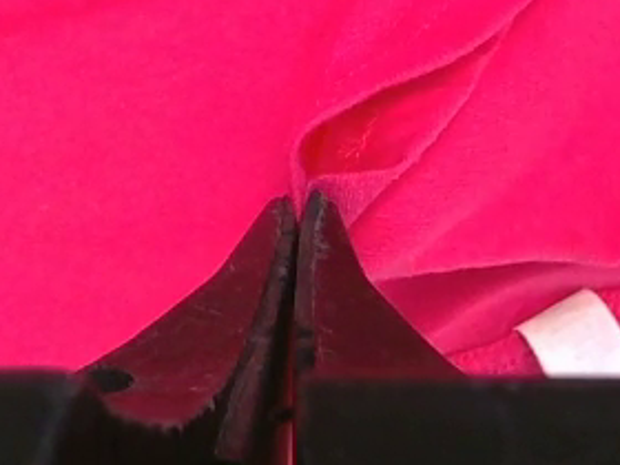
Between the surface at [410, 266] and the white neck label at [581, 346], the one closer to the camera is the surface at [410, 266].
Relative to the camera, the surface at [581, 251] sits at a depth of 0.219 m.
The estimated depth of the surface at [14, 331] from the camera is 0.215 m.
